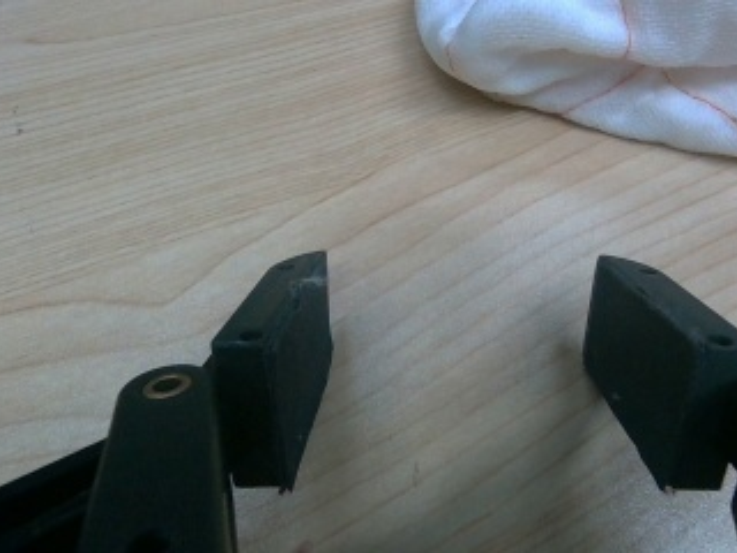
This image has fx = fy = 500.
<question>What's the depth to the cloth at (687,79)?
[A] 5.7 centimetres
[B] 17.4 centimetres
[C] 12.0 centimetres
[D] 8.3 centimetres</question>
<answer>C</answer>
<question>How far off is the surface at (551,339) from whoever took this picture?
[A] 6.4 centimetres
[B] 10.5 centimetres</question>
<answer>B</answer>
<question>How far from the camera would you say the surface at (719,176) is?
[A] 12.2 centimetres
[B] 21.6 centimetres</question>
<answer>A</answer>
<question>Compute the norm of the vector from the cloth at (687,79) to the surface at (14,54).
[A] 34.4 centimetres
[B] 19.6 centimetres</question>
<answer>B</answer>
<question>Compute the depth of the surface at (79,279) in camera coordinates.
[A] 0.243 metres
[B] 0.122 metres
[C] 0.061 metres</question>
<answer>B</answer>
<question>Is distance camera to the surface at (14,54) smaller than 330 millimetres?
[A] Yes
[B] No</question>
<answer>A</answer>
